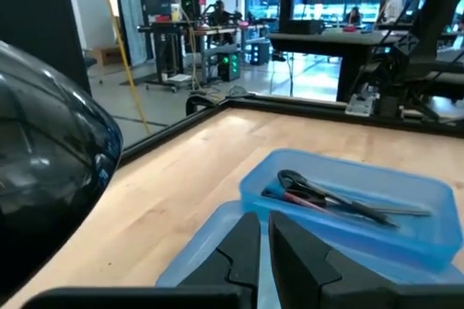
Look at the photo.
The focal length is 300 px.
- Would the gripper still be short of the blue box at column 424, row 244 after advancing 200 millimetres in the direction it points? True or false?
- False.
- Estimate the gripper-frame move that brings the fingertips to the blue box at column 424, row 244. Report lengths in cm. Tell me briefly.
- Go 15.3 centimetres right, 9.0 centimetres down and 11.8 centimetres forward.
